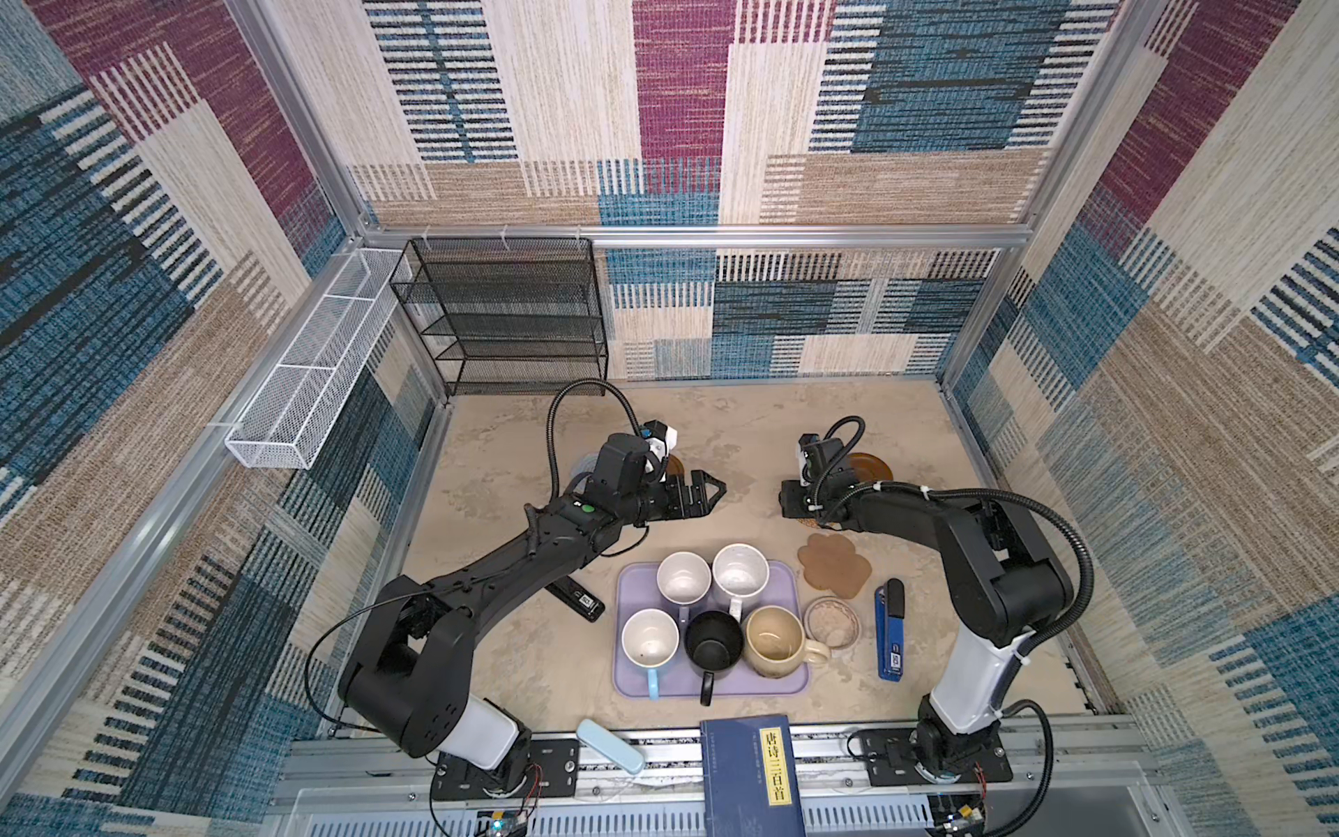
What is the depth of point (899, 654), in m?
0.809
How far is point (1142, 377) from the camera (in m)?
0.746
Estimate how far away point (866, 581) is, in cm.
93.0
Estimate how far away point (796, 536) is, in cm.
98.4
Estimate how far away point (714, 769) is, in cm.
73.9
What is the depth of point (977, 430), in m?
1.168
